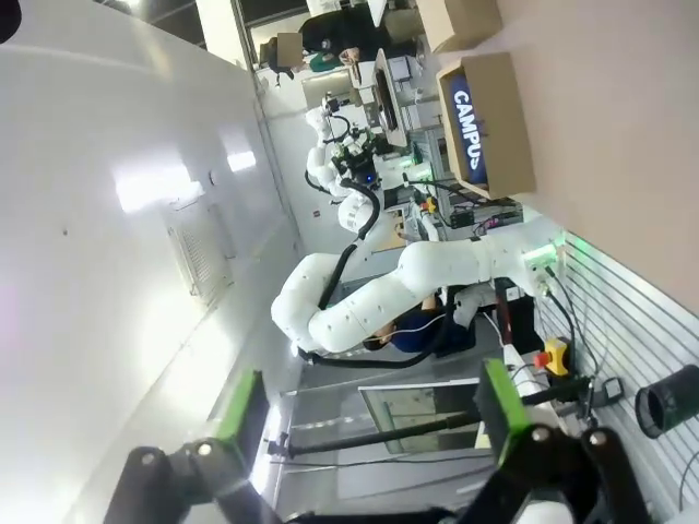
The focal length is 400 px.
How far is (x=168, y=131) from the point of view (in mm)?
2909

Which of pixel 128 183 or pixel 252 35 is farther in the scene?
pixel 252 35

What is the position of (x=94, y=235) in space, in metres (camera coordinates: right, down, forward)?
(-1.438, -0.191, 1.878)

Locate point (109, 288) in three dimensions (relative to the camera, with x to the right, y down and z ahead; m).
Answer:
(-1.356, 0.110, 1.928)

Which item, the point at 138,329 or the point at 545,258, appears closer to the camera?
the point at 545,258

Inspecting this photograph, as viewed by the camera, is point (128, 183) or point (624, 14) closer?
point (624, 14)

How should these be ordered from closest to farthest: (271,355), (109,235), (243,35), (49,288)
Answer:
(49,288), (109,235), (271,355), (243,35)

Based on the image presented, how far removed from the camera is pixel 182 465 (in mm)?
93

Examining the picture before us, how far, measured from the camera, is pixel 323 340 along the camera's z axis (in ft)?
3.03

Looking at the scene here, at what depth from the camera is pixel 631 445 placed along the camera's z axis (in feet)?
1.92

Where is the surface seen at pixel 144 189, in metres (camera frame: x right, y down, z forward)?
(-1.442, -0.560, 2.459)

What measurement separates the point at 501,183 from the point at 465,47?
29.2 centimetres

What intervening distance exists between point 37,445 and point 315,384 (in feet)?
10.93

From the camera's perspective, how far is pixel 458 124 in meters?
0.74

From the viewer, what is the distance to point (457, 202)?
2.37m

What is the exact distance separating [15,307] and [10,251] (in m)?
0.25

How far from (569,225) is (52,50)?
259.3cm

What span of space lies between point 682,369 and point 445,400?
658mm

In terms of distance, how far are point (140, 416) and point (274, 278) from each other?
299.7 centimetres

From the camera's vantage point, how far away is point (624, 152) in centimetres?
33.3

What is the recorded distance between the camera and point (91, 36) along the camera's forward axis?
1.90 metres

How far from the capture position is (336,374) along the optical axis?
14.435 feet

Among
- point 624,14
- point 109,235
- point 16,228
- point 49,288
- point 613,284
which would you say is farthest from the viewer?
point 109,235
